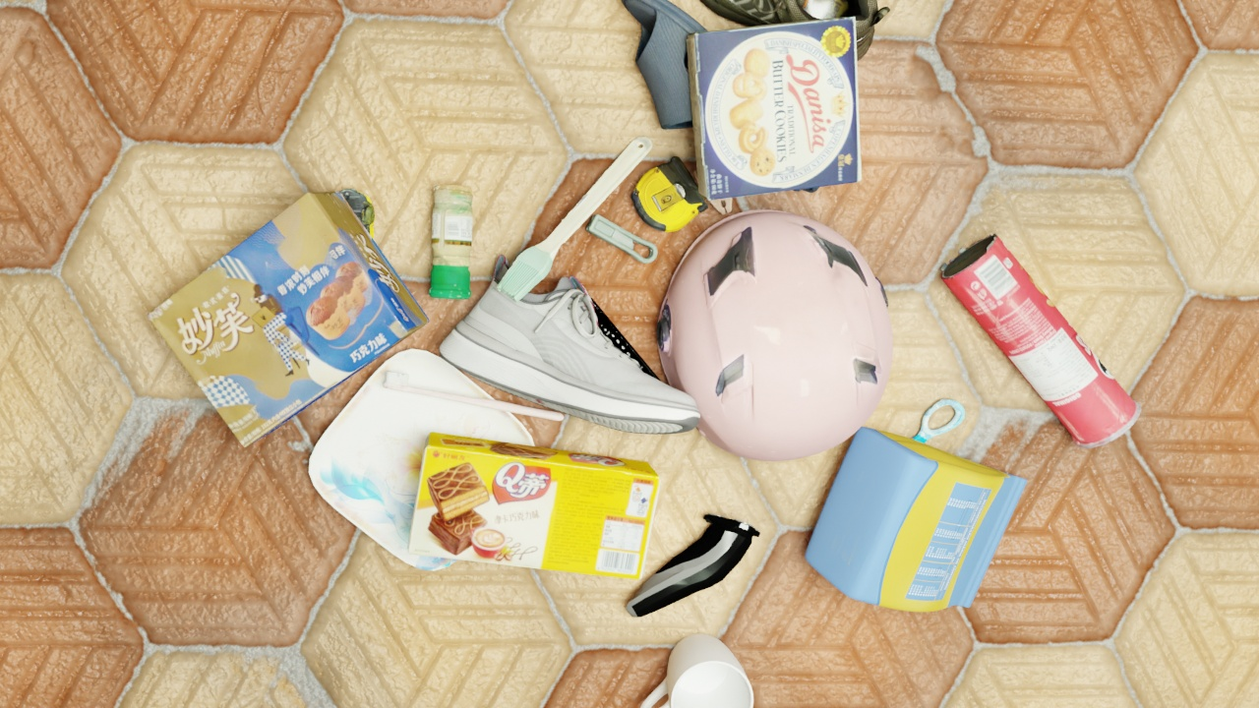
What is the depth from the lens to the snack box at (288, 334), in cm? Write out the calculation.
Opposite edges: (197, 385), (380, 250)
Physical size parallel to the image plane ~ 21.5 cm
Size in the image = sqrt((380 - 197)**2 + (385 - 250)**2) = 227 px
Focal length ~ 900 px
Distance = focal length * physical size / size in the image = 900 * 21.5 / 227 = 85.2 cm
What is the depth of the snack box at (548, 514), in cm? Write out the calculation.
Opposite edges: (418, 492), (651, 524)
Physical size parallel to the image plane ~ 23.2 cm
Size in the image = sqrt((651 - 418)**2 + (524 - 492)**2) = 235 px
Distance = focal length * physical size / size in the image = 900 * 23.2 / 235 = 88.9 cm
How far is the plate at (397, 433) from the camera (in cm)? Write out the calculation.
Opposite edges: (472, 380), (363, 531)
Physical size parallel to the image plane ~ 18.9 cm
Size in the image = sqrt((472 - 363)**2 + (531 - 380)**2) = 186 px
Distance = focal length * physical size / size in the image = 900 * 18.9 / 186 = 91.5 cm
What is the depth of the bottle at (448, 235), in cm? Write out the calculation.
Opposite edges: (453, 185), (449, 298)
Physical size parallel to the image plane ~ 11.2 cm
Size in the image = sqrt((453 - 449)**2 + (298 - 185)**2) = 113 px
Distance = focal length * physical size / size in the image = 900 * 11.2 / 113 = 89.2 cm
